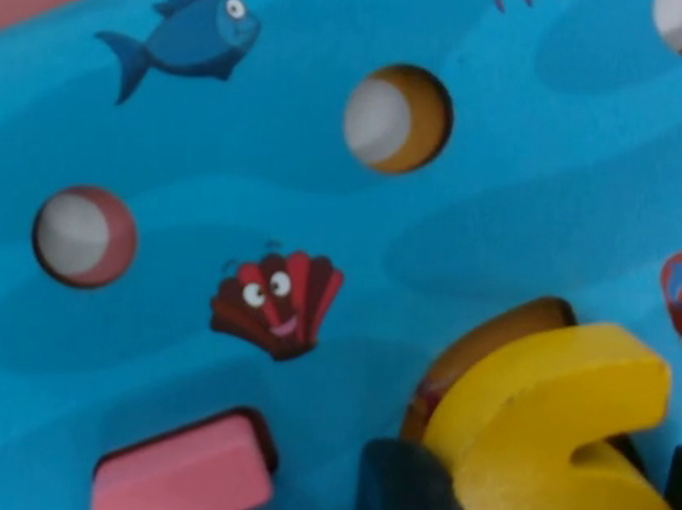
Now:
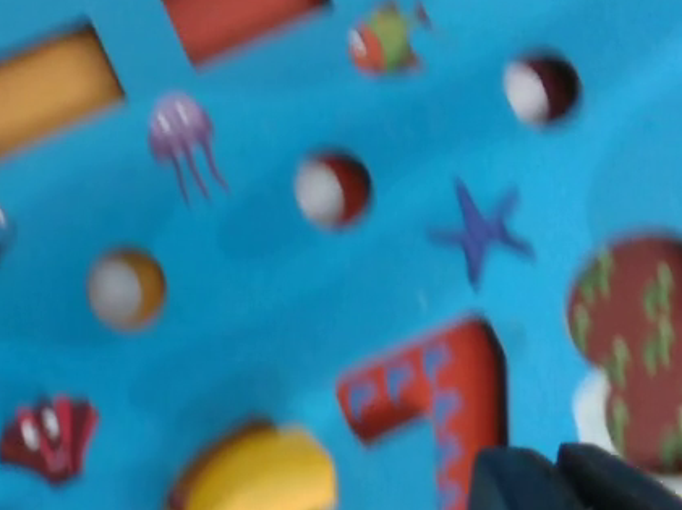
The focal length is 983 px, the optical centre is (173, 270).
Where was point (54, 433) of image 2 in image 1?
[284, 297]
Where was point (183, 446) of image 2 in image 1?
[445, 330]
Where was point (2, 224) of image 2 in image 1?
[242, 23]
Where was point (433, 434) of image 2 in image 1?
out of view
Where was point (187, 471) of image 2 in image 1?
[446, 363]
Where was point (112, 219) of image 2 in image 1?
[390, 23]
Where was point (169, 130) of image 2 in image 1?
out of view
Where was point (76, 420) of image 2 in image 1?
[314, 284]
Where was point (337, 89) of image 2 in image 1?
out of view
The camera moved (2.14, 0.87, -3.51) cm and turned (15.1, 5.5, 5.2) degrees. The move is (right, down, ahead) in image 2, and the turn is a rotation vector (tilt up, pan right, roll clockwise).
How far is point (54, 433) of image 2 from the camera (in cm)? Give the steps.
Match in image 1: (284, 297)
Lens distortion: small
With the camera's turn undone = (284, 297) rotated by (-15.1, -5.5, -5.2) degrees = (206, 557)
Parallax in x = 206 - 54 = 152 px
Pixels from centre = 206 - 173 = 33 px
Depth = (focal length * move right - pixels from centre * move ahead) / parallax = (983 * 2.14 - 33 * (-3.51)) / 152 = (2103.62 - (-115.83)) / 152 = 2219.45 / 152 = 14.6 cm
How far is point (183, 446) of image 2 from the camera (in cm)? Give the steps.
Match in image 1: (445, 330)
Lens distortion: small
With the camera's turn undone = (445, 330) rotated by (-15.1, -5.5, -5.2) degrees = (372, 574)
Parallax in x = 372 - 183 = 189 px
Pixels from centre = 372 - 173 = 199 px
Depth = (focal length * move right - pixels from centre * move ahead) / parallax = (983 * 2.14 - 199 * (-3.51)) / 189 = (2103.62 - (-698.49)) / 189 = 2802.11 / 189 = 14.8 cm
